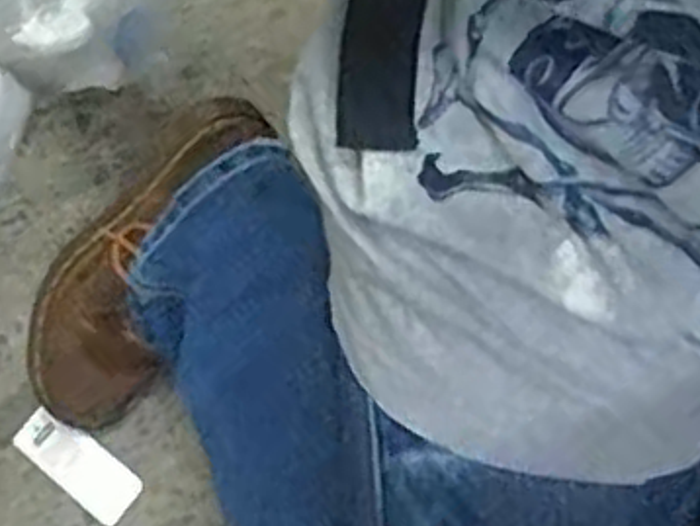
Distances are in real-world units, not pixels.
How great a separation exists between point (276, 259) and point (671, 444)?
23.8 centimetres

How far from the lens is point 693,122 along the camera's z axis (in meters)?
0.412

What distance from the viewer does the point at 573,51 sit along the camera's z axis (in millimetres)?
430

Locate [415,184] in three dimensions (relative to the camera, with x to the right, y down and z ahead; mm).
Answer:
(25, -31, 465)

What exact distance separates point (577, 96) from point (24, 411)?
0.522m

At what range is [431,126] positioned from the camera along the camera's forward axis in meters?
0.472

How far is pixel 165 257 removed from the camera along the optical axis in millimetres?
684

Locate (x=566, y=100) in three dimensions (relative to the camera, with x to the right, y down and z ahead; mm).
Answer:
(76, -59, 432)

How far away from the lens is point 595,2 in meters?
0.358

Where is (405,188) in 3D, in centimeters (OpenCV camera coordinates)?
(2.1, -3.0, 46.6)

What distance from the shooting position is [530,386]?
46.7cm

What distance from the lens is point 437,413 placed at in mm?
483

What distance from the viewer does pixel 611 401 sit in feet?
1.538

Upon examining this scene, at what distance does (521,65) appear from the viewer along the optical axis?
437 mm

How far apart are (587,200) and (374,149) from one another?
0.272 ft

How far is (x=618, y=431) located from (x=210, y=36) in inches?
20.26
